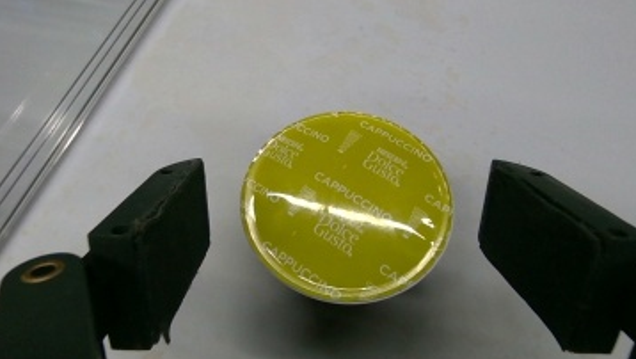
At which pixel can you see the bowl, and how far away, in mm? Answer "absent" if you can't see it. absent
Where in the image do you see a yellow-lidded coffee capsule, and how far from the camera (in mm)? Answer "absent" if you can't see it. x=347, y=207, 97 millimetres
